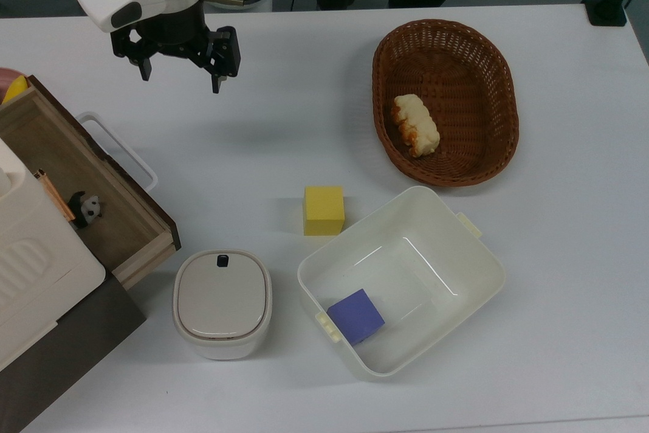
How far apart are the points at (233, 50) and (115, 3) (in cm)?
16.5
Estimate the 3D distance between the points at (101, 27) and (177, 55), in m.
0.144
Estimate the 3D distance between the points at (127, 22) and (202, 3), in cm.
8.9
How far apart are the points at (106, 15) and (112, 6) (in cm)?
1.0
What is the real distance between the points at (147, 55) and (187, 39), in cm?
7.9
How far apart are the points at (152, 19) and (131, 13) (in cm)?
4.2
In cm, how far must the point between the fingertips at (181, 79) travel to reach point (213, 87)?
4.7
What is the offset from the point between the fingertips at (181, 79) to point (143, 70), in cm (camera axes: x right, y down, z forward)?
-4.4, -0.6, -2.3
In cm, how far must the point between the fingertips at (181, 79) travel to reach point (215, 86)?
5.1
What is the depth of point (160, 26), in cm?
55.8
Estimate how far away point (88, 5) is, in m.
0.501
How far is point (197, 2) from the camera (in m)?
0.554
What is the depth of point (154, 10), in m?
0.519
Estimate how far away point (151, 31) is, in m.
0.569
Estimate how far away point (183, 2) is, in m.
0.525
